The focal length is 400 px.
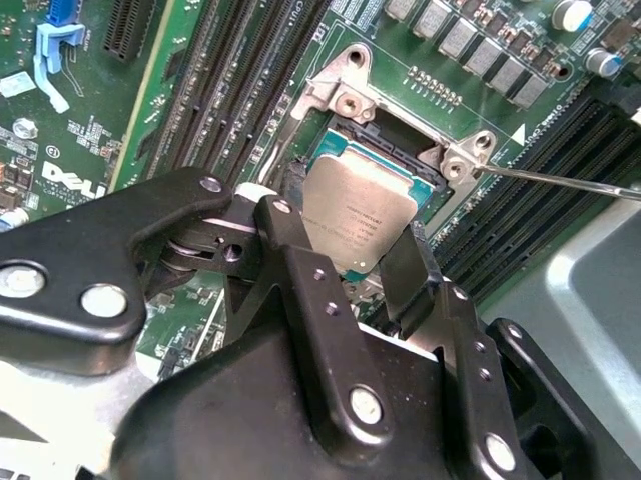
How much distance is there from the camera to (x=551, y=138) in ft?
0.458

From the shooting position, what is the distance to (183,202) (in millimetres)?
92

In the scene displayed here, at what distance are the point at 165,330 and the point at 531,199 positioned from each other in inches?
7.30

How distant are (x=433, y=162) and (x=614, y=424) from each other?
0.347 feet

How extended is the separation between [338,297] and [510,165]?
10.6 cm

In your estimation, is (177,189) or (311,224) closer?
(177,189)

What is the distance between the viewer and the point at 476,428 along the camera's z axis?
7.0cm

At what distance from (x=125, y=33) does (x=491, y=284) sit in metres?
0.173

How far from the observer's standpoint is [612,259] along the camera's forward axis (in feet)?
0.512

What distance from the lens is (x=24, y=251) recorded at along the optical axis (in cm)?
6.0

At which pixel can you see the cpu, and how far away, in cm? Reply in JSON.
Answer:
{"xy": [361, 195], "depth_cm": 14.3}

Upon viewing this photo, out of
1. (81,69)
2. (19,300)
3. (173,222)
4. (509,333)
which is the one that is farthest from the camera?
(81,69)

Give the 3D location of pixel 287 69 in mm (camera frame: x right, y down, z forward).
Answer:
(-10, -56, 131)

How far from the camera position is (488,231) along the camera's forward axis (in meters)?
0.166

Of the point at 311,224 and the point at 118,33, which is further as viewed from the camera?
the point at 311,224

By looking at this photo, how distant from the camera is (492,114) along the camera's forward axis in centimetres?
13.9

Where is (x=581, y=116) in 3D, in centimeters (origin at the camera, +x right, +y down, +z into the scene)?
(9.1, -4.2, 13.6)

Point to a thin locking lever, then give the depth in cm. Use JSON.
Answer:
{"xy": [561, 180], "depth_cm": 11.4}

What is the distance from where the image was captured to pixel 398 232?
0.152 metres
